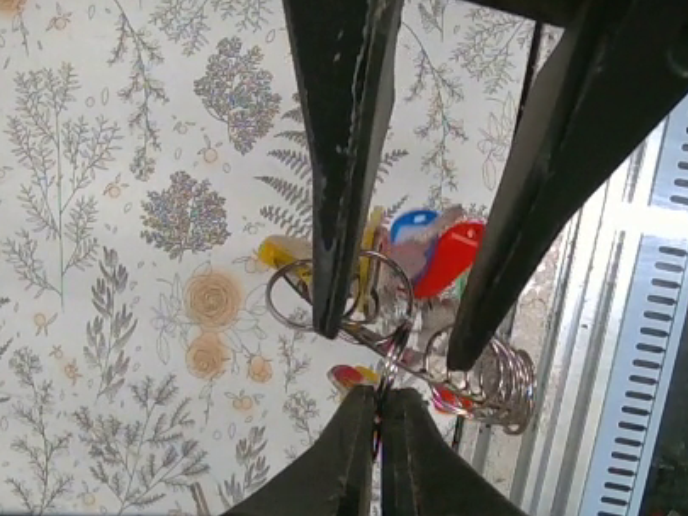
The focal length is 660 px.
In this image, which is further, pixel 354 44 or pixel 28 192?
pixel 28 192

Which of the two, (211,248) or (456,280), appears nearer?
(456,280)

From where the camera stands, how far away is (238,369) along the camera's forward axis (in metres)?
0.46

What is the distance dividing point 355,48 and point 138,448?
0.43 metres

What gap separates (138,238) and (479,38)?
10.45 inches

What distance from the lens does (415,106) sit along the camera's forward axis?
0.44m

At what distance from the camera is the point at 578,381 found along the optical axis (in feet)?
1.41

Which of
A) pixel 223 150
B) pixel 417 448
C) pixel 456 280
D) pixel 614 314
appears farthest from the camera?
pixel 223 150

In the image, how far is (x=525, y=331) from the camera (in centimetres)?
43.5

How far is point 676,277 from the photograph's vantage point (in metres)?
0.42

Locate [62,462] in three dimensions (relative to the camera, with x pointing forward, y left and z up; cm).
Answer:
(48.2, 20.4, -14.9)

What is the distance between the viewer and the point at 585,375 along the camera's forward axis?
16.95 inches

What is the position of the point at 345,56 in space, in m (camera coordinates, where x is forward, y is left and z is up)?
(0.102, 0.000, 0.030)

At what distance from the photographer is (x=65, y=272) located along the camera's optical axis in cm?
47.6

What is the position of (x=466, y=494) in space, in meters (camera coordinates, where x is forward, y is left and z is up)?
(0.080, -0.015, -0.030)

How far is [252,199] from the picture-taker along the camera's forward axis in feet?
1.50

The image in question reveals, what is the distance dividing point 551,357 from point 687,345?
0.296 ft

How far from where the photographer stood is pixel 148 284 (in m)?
0.47

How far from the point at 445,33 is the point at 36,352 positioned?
359 millimetres

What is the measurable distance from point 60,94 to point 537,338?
0.36 meters

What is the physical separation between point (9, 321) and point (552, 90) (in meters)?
0.47

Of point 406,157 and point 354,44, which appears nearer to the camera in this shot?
point 354,44

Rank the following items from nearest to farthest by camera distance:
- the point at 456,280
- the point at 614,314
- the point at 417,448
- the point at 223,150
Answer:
the point at 417,448
the point at 456,280
the point at 614,314
the point at 223,150
